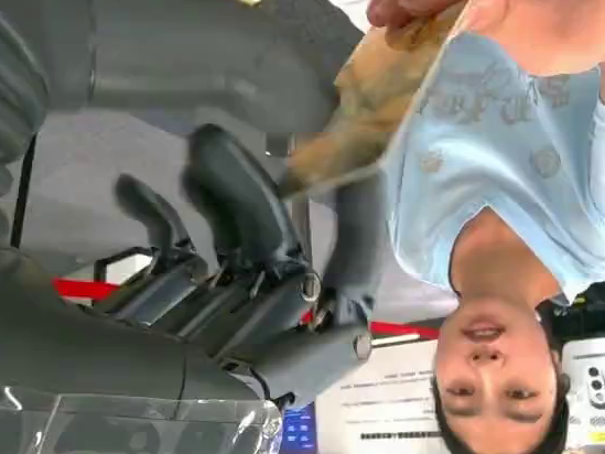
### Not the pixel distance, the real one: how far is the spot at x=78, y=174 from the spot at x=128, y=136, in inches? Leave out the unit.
17.5

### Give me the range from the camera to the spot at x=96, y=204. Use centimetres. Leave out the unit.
263.3

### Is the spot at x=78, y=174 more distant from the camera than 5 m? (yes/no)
No

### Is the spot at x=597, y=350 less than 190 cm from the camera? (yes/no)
Yes

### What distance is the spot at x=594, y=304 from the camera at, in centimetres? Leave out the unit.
158.6

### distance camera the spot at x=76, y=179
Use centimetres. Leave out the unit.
239.0

